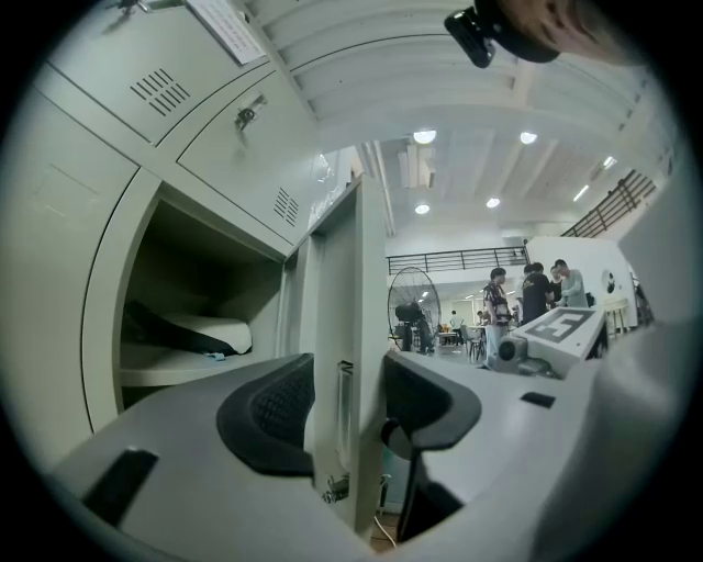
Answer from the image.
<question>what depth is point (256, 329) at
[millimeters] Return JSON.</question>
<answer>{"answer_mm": 354}</answer>
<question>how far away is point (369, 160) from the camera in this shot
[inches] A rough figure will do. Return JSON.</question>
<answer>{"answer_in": 143}</answer>
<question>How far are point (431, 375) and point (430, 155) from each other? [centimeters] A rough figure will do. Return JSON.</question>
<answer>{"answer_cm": 528}</answer>
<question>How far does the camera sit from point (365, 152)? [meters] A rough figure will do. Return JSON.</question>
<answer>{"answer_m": 3.37}</answer>
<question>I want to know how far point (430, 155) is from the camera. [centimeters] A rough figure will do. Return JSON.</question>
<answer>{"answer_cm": 360}</answer>
